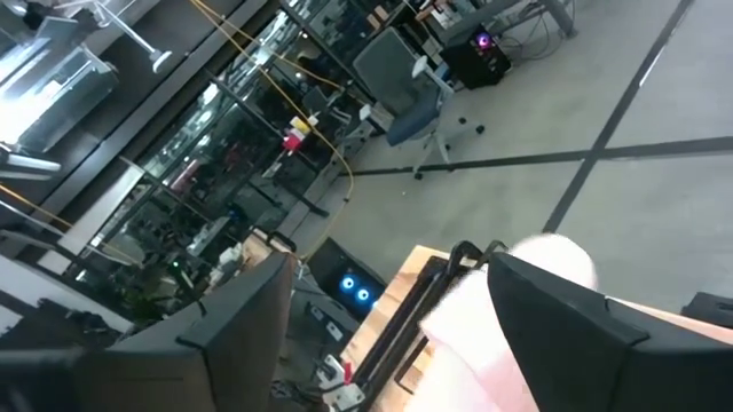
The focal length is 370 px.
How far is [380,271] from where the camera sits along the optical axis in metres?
2.637

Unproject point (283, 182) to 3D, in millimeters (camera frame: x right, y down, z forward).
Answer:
(-1016, -247, 4700)

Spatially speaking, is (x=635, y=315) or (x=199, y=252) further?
(x=199, y=252)

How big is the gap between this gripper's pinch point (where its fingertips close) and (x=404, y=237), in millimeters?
2619

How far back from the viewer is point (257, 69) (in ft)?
14.689

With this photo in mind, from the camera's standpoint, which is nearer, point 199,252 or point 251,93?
point 199,252

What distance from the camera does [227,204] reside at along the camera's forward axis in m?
4.557

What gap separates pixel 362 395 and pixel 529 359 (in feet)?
2.193

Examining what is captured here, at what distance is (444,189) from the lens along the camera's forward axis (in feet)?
8.960

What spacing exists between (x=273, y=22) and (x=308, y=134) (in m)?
1.440

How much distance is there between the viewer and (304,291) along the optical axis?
72.81 inches

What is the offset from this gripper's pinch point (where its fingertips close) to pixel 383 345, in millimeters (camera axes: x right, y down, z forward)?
(26, 263, 626)

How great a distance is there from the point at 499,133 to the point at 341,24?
2.683m

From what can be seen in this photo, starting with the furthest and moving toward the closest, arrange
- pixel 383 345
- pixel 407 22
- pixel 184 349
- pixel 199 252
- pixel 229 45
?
pixel 229 45, pixel 407 22, pixel 199 252, pixel 383 345, pixel 184 349

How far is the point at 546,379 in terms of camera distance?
0.261 feet

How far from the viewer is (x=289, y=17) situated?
4.460 metres

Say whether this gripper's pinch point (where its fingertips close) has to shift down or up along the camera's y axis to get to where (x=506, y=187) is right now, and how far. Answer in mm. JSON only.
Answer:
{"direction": "up", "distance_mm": 108}

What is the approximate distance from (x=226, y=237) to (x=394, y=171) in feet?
5.533

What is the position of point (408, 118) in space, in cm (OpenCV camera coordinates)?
(34.2, -65.2, 290.6)

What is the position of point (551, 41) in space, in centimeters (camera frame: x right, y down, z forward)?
(152.9, -131.1, 302.4)

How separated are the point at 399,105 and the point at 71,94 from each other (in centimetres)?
305.4

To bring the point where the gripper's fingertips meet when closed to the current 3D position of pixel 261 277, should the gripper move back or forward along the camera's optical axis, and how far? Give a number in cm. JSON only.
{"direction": "back", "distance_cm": 2.2}

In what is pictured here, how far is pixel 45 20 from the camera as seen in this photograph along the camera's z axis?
237.9 centimetres

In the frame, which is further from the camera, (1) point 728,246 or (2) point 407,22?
(2) point 407,22

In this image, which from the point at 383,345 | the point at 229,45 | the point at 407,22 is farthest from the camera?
the point at 229,45

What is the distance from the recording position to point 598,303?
2.83 inches

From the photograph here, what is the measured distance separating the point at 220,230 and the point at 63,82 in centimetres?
208.5
